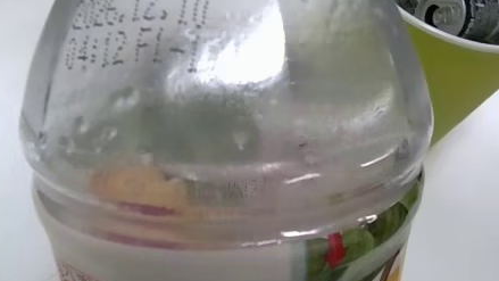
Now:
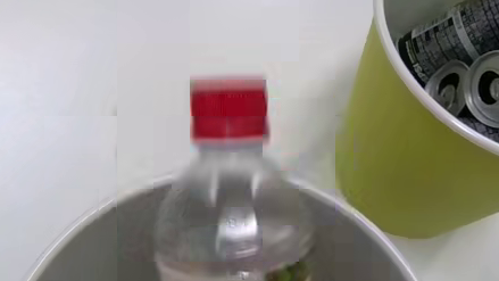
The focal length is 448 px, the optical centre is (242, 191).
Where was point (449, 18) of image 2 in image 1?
out of view
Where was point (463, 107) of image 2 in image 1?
hidden
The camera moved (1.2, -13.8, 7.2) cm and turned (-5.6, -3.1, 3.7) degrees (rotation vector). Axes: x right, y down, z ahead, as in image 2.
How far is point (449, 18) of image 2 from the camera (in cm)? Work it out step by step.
Same point in image 1: out of view, so can't triangulate
Estimated depth ≈ 35.5 cm
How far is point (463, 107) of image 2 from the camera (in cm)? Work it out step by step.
Same point in image 1: hidden, so can't triangulate
Estimated depth ≈ 32.1 cm
